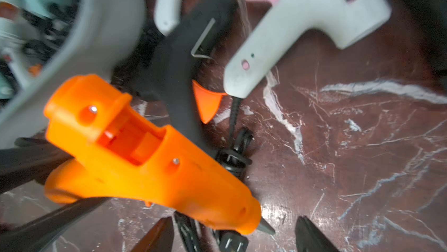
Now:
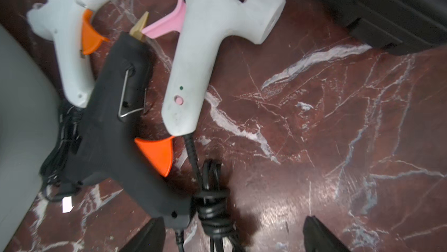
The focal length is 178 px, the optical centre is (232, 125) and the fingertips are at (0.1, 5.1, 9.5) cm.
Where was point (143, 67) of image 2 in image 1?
[227, 22]
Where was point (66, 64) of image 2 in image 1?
out of view
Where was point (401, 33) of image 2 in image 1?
out of view
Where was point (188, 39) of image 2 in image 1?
[277, 15]
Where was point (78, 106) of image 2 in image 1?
[160, 31]
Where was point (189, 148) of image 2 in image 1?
[234, 110]
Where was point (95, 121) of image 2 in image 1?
[170, 49]
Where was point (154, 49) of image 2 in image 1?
[240, 10]
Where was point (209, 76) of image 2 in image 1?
[280, 57]
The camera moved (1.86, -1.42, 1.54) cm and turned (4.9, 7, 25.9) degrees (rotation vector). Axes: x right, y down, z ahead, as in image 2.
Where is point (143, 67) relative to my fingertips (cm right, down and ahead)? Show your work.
In image 1: (227, 22)
Lens distortion: small, but non-square pixels can throw off triangulation
Depth by eye ≈ 16.7 cm
Right of the camera ≈ -8.4 cm
Down from the camera ≈ -5.0 cm
Offset = (right, down, depth) - fingertips = (-8.4, -5.0, 16.7) - (0.1, 5.1, 9.5) = (-8.5, -10.1, 7.2) cm
If I closed now, would that point be between the fingertips? no
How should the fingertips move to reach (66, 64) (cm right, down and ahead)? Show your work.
In image 1: out of view, so can't triangulate
Depth by eye ≈ 17.4 cm
Right of the camera ≈ -16.3 cm
Down from the camera ≈ -5.5 cm
Offset = (right, down, depth) - fingertips = (-16.3, -5.5, 17.4) - (0.1, 5.1, 9.5) = (-16.4, -10.6, 7.9) cm
If I closed now, would that point be between the fingertips? no
